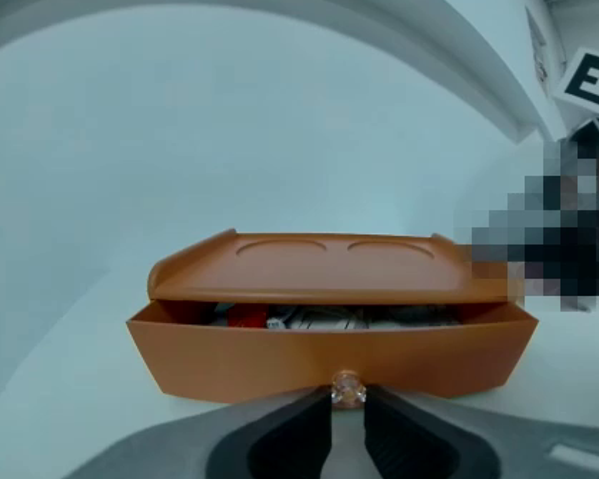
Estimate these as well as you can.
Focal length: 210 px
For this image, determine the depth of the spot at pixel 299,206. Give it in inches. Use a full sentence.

From the viewpoint of this photo, the spot at pixel 299,206 is 20.6 inches away.

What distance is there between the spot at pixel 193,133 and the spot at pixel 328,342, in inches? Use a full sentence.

The segment joining the spot at pixel 193,133 and the spot at pixel 328,342 has a length of 18.5 inches.

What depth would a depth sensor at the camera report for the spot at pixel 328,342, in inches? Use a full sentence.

The spot at pixel 328,342 lies at roughly 3.9 inches from the camera.

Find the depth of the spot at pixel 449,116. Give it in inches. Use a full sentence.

In camera coordinates, the spot at pixel 449,116 has a depth of 25.0 inches.

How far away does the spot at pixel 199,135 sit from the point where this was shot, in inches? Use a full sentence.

The z-distance from the camera to the spot at pixel 199,135 is 16.6 inches.

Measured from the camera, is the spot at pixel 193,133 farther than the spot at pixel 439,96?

no

